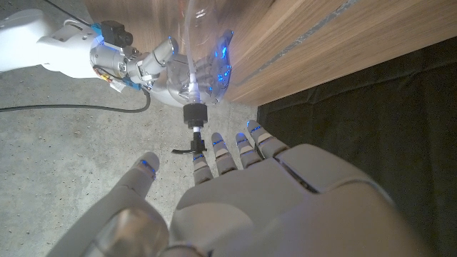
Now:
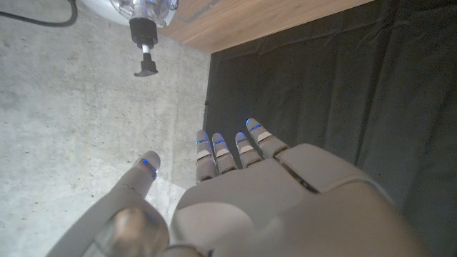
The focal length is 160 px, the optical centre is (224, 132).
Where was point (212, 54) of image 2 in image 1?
[259, 107]
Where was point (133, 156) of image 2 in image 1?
hidden
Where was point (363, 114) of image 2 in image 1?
out of view
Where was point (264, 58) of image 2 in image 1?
[318, 107]
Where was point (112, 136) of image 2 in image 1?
[170, 190]
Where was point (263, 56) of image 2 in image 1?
[317, 104]
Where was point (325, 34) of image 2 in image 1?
[399, 76]
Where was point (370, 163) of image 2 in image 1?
out of view
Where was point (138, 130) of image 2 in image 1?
[192, 184]
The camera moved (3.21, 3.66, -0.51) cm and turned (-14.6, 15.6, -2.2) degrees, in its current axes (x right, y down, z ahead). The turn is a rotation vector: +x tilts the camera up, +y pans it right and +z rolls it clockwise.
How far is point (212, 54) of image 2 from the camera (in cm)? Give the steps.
In image 1: (259, 107)
Lens distortion: small, but non-square pixels can throw off triangulation
Depth ≈ 95.6 cm
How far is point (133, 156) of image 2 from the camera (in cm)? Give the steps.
In image 1: hidden, so can't triangulate
Depth ≈ 84.2 cm
